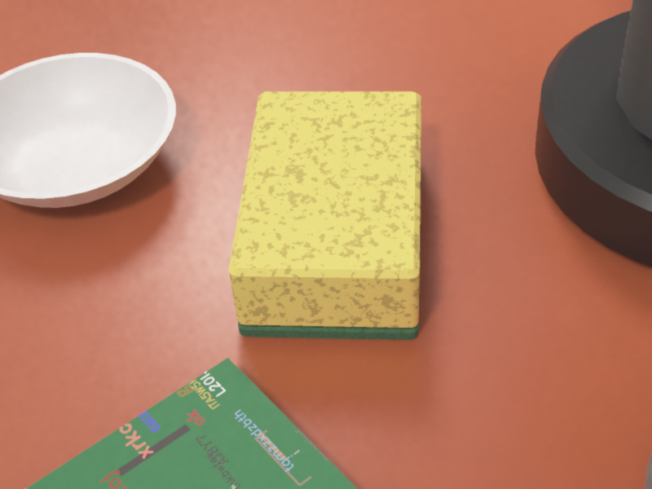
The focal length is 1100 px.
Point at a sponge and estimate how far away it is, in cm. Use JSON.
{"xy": [330, 218], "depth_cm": 39.4}
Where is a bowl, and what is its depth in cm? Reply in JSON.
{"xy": [79, 127], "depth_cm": 48.7}
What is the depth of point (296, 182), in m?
0.41
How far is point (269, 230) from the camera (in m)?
0.39
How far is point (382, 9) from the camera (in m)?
0.55
